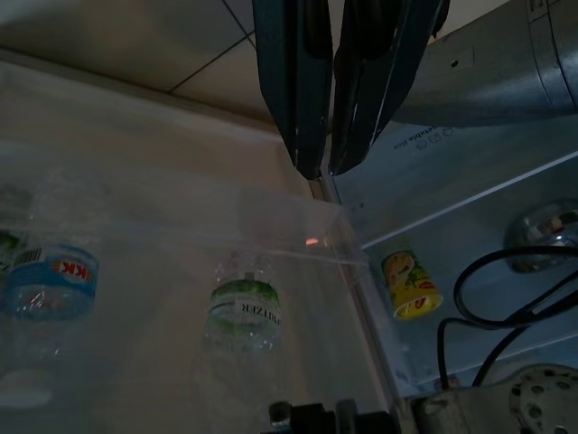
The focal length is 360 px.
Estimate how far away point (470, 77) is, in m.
0.277
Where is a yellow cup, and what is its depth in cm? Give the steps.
Pixel: (414, 294)
Endpoints: (394, 253), (422, 314)
Apparent size = √((422 − 394)² + (314 − 253)²) = 67 px
True size ≈ 10.8 cm
Depth = focal length × true size ÷ apparent size = 360 × 10.8 ÷ 67 = 58.0 cm
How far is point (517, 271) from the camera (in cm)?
62.1
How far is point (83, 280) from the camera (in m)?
0.274
